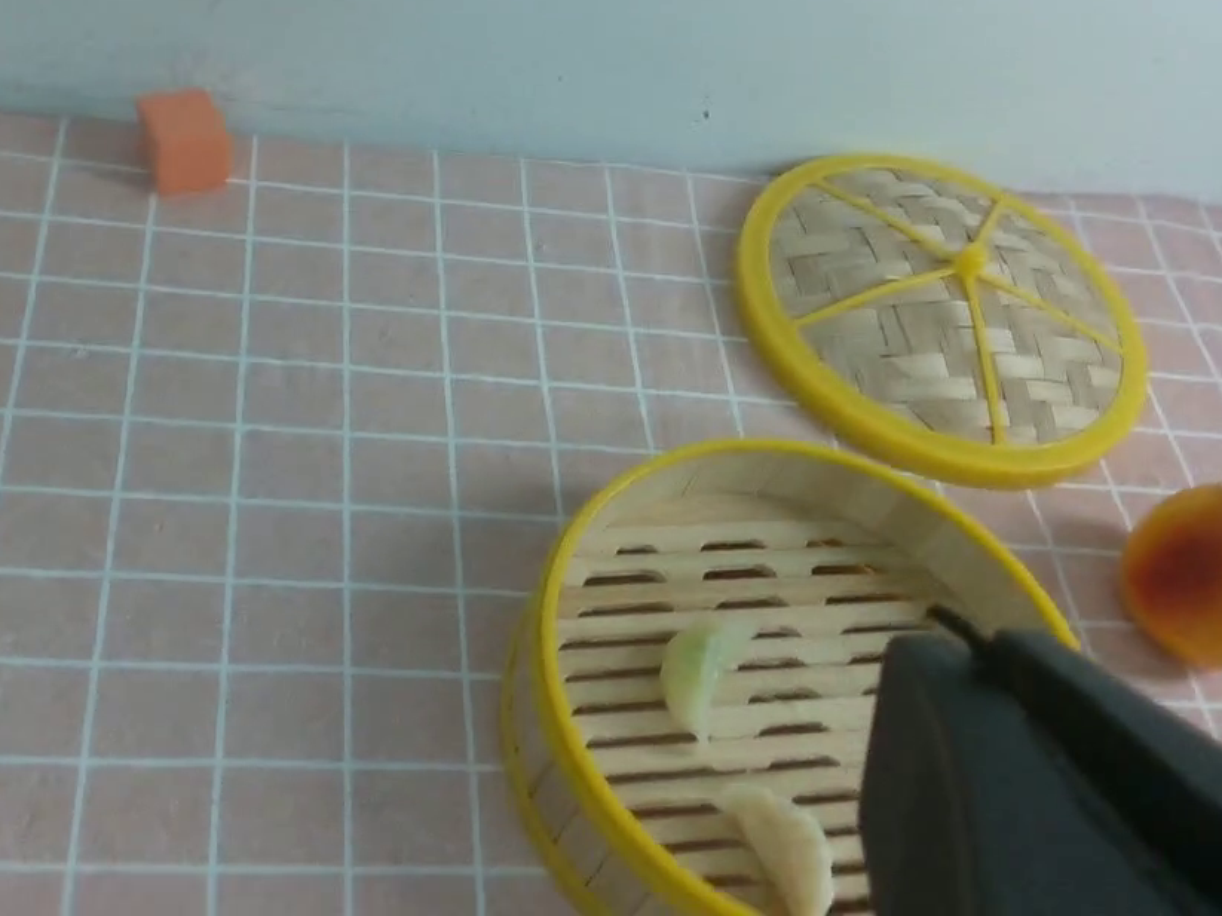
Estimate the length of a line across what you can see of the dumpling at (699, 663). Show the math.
Physical size ≈ 4.1 cm
Edge pixels: (675, 720), (717, 621)
Apparent size = √((717 − 675)² + (720 − 621)²) = 108 px
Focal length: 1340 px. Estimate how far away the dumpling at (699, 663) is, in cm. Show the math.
Depth = focal length × physical size / apparent size = 1340 × 4.1 / 108 = 50.9 cm
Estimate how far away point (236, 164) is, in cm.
69.7
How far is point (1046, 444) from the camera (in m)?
0.646
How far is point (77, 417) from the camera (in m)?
0.584
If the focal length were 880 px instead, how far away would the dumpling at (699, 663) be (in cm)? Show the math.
Depth = focal length × physical size / apparent size = 880 × 4.1 / 108 = 33.4 cm
